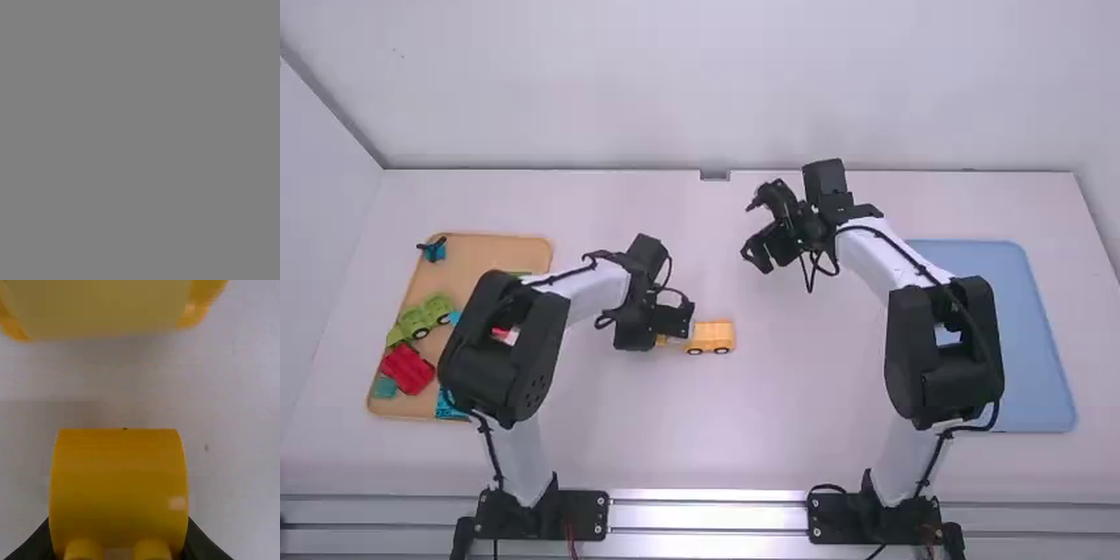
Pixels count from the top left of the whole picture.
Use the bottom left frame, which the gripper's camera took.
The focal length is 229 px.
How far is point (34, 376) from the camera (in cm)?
8.0
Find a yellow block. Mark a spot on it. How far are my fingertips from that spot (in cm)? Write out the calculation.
Where the fingertips would meet: at (117, 504), depth ≈ 9.5 cm
Yellow block: at (119, 484), depth ≈ 5.8 cm
Ahead = object depth − fingertip depth = 5.8 − 9.5 = -3.7 cm
Right of the fingertips ≈ 0.1 cm
Down from the fingertips ≈ -1.9 cm
Total distance = √(ahead² + right² + down²) = √((-3.7)² + 0.1² + (-1.9)²) = 4.2 cm
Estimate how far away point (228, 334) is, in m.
0.07
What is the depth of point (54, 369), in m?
0.08
